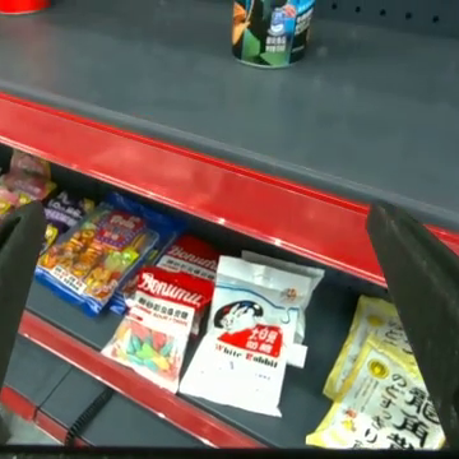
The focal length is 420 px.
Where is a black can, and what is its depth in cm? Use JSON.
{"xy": [272, 29], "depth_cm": 34.3}
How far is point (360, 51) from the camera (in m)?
0.40
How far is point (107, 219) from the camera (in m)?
0.80
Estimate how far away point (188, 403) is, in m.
0.58
